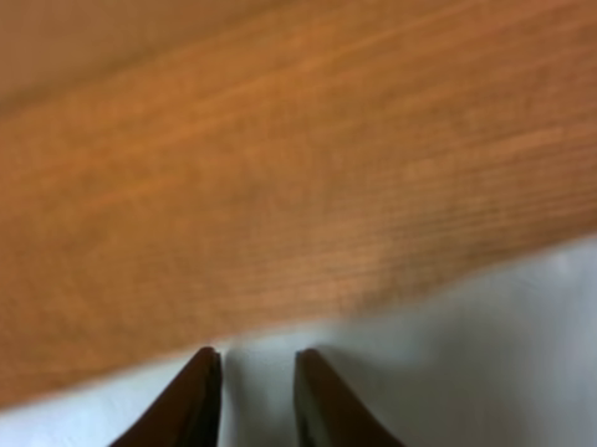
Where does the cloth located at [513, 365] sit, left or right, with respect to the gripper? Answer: Right.
